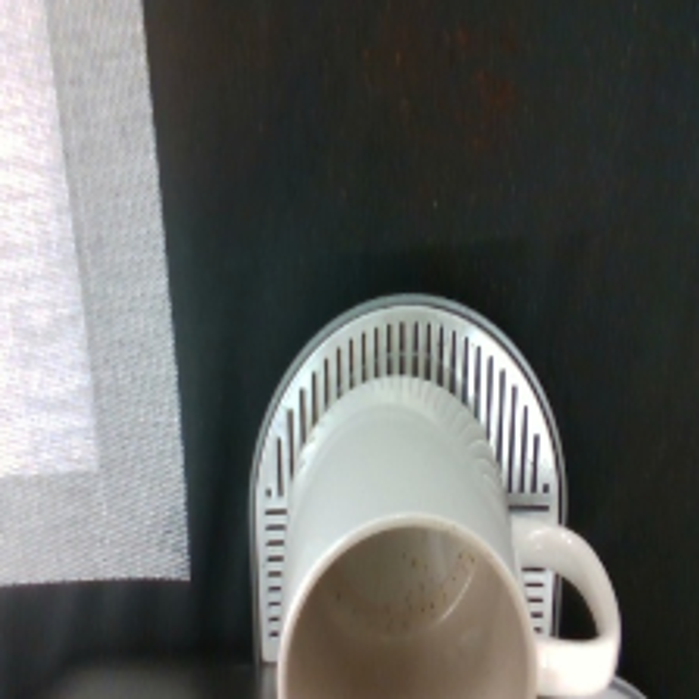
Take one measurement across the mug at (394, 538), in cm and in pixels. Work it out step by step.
Real span ≈ 12.7 cm
Opposite edges: (288, 538), (578, 538)
Span in the image = 578 - 288 = 290 px
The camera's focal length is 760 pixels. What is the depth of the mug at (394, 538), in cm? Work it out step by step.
Depth = focal length · real span / span in the image = 760 · 12.7 / 290 = 33.3 cm
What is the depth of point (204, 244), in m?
0.357
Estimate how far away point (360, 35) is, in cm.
33.5
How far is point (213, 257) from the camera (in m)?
0.358
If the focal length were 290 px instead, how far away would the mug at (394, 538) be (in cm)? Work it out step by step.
Depth = focal length · real span / span in the image = 290 · 12.7 / 290 = 12.7 cm
